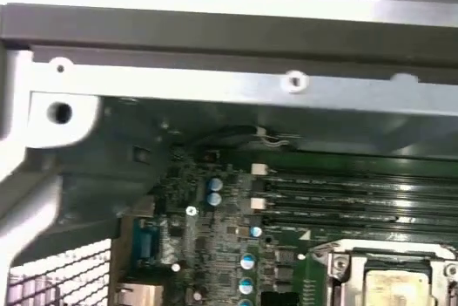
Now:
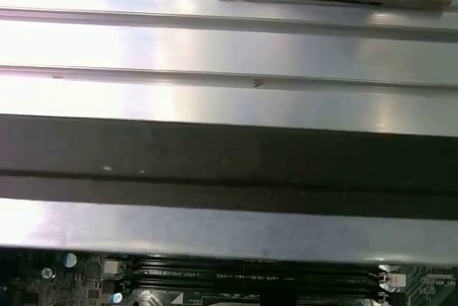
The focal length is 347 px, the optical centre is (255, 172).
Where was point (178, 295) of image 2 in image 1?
[306, 232]
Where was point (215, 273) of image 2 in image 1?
[338, 213]
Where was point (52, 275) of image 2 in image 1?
[196, 212]
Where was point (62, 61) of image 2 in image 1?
hidden
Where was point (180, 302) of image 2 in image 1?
[307, 238]
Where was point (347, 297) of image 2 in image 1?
[455, 236]
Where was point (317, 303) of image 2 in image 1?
[428, 241]
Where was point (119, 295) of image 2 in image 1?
[258, 229]
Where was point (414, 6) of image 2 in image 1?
out of view
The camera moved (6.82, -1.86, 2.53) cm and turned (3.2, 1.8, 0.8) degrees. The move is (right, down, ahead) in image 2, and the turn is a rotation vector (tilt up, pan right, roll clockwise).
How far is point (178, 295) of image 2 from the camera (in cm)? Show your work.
Match in image 1: (306, 232)
Lens distortion: small
With the camera's turn undone = (306, 232) rotated by (-3.2, -1.8, -0.8) degrees = (296, 251)
Parallax in x = 296 - 178 = 118 px
Pixels from centre = 296 - 255 = 41 px
Depth = (focal length · move right - pixels from centre · move ahead) / parallax = (347 · 6.82 - 41 · 2.53) / 118 = (2366.54 - 103.73) / 118 = 2262.81 / 118 = 19.2 cm
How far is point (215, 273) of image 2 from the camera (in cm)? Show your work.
Match in image 1: (338, 213)
Lens distortion: small
With the camera's turn undone = (338, 213) rotated by (-3.2, -1.8, -0.8) degrees = (328, 231)
Parallax in x = 328 - 215 = 113 px
Pixels from centre = 328 - 255 = 73 px
Depth = (focal length · move right - pixels from centre · move ahead) / parallax = (347 · 6.82 - 73 · 2.53) / 113 = (2366.54 - 184.69) / 113 = 2181.85 / 113 = 19.3 cm
